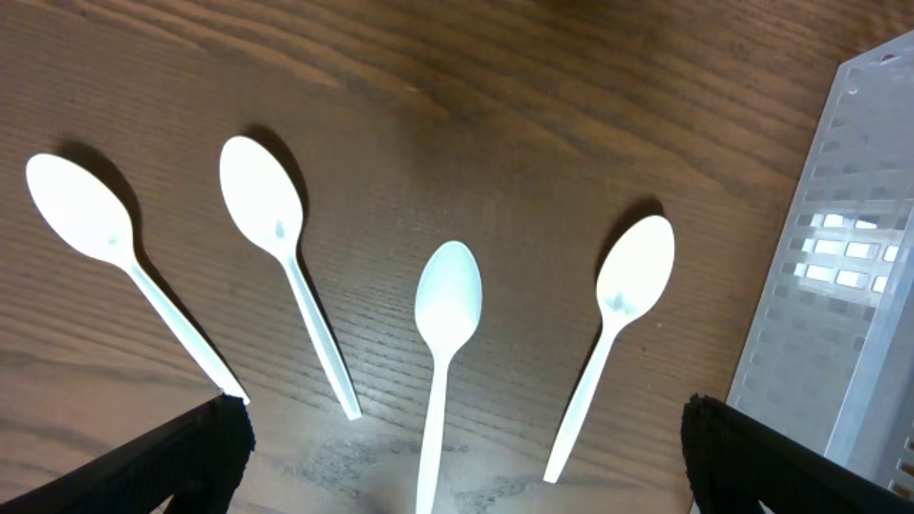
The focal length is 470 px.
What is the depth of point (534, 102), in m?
0.255
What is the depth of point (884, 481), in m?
0.282
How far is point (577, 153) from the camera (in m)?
0.259
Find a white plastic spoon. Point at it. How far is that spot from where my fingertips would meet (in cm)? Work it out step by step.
Where the fingertips would meet: at (455, 422), depth ≈ 9.5 cm
White plastic spoon: at (259, 190), depth ≈ 24.4 cm
Ahead = object depth − fingertip depth = 24.4 − 9.5 = 14.9 cm
Right of the fingertips ≈ -10.5 cm
Down from the fingertips ≈ -7.0 cm
Distance = √(ahead² + right² + down²) = √(14.9² + (-10.5)² + (-7.0)²) = 19.5 cm
